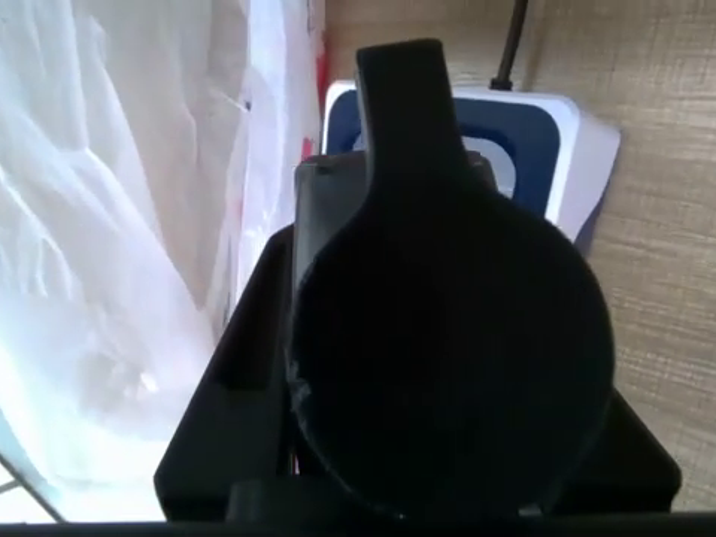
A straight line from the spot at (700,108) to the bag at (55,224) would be 274 millimetres long.
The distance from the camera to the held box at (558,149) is 137 millimetres.
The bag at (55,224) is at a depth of 232 millimetres.
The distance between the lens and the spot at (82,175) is 246 millimetres.
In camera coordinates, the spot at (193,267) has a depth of 315 millimetres.
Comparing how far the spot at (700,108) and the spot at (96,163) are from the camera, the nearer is the spot at (700,108).
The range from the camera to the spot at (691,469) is 180 millimetres.
